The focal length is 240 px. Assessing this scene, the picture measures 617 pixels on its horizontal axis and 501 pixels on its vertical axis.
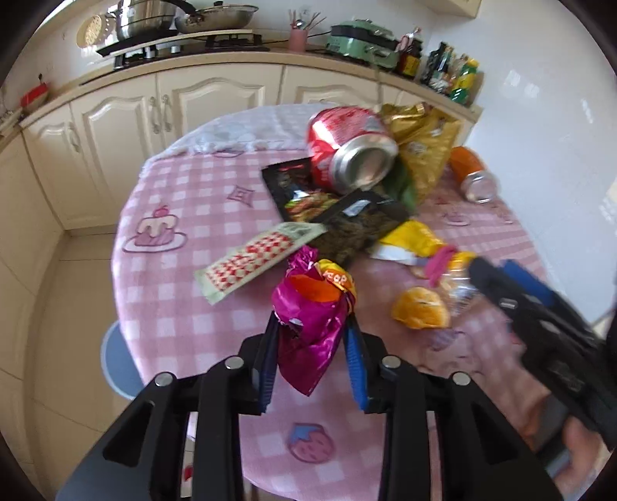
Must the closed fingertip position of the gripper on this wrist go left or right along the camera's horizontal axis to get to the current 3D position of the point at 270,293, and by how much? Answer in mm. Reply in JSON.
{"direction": "left", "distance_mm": 24}

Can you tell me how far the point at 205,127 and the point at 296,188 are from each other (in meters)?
0.20

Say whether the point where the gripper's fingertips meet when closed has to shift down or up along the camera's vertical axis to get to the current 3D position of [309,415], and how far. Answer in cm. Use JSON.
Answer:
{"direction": "down", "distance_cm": 4.5}

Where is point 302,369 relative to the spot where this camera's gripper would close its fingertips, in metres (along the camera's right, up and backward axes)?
(-0.003, -0.015, 0.033)

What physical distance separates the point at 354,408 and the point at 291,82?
787mm

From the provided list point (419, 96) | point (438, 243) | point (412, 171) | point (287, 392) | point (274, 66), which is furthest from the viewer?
point (419, 96)

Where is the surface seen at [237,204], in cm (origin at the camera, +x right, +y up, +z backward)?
(-6.0, 4.3, -18.5)

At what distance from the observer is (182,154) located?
0.22 metres

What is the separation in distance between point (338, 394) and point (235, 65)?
2.582 feet

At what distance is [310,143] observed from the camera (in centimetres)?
22.6

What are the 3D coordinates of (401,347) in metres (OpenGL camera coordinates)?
(0.057, -0.057, -0.134)

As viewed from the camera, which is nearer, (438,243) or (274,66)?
(438,243)

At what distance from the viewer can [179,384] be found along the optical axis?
2.59 inches

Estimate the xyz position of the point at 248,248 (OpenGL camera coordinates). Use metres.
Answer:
(-0.040, 0.006, -0.150)

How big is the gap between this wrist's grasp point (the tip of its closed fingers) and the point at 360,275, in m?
0.05

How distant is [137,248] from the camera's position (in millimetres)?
141

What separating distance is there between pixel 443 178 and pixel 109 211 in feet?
4.11

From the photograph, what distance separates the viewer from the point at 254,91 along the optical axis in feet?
1.93

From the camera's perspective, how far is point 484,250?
0.717 ft

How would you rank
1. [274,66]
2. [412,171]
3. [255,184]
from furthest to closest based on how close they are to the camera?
[274,66] > [412,171] > [255,184]

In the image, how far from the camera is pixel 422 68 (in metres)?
0.74

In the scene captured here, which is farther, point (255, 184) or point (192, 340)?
point (255, 184)

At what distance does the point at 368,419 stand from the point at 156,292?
0.475ft

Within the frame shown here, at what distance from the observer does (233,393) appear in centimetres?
6.4

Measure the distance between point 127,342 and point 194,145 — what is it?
0.23 metres

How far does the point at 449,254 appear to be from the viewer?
0.14m

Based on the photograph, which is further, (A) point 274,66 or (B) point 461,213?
(A) point 274,66
